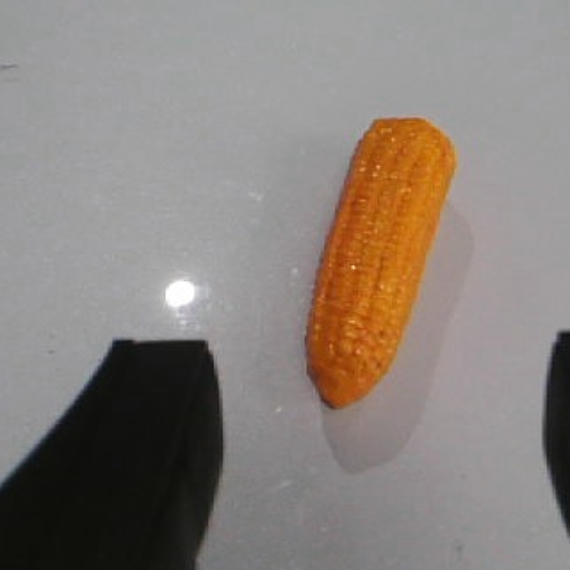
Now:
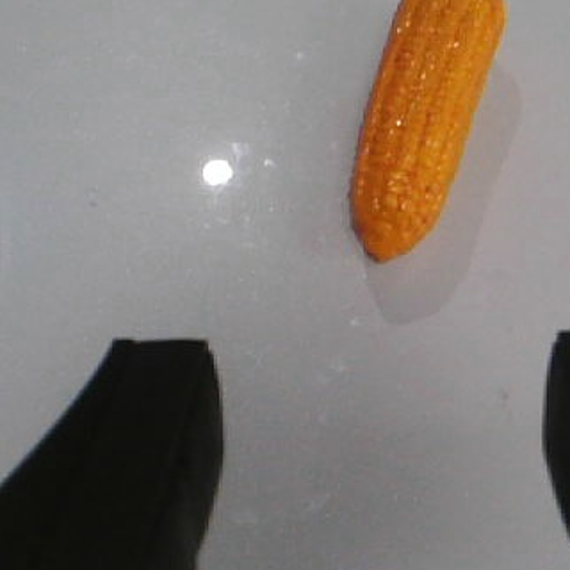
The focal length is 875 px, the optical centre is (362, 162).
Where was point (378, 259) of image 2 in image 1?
[333, 405]
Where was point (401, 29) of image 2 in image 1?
[357, 174]
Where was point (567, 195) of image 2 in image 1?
[518, 335]
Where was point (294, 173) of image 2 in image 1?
[252, 316]
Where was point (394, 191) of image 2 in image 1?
[349, 336]
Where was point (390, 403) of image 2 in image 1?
[346, 555]
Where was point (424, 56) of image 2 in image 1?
[379, 200]
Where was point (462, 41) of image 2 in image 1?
[414, 186]
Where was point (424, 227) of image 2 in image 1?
[379, 372]
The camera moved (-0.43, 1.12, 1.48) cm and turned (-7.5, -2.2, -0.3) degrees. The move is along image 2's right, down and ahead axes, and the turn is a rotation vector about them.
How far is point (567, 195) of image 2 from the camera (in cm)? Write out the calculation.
In image 1: (518, 335)
Lens distortion: small
Corrected for the turn = (518, 335) rotated by (7.5, 2.2, 0.3) degrees = (549, 220)
Parallax in y = 220 - 195 = 25 px
Pixels from centre = 220 - 162 = 58 px
Depth = (focal length * move down - pixels from centre * move ahead) / parallax = (875 * 1.12 - 58 * 1.48) / 25 = (980 - 85.84) / 25 = 894.16 / 25 = 35.8 cm
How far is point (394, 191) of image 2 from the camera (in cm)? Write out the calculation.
In image 1: (349, 336)
Lens distortion: small
Corrected for the turn = (349, 336) rotated by (7.5, 2.2, 0.3) degrees = (382, 219)
Parallax in y = 219 - 191 = 28 px
Pixels from centre = 219 - 162 = 57 px
Depth = (focal length * move down - pixels from centre * move ahead) / parallax = (875 * 1.12 - 57 * 1.48) / 28 = (980 - 84.36) / 28 = 895.64 / 28 = 32.0 cm
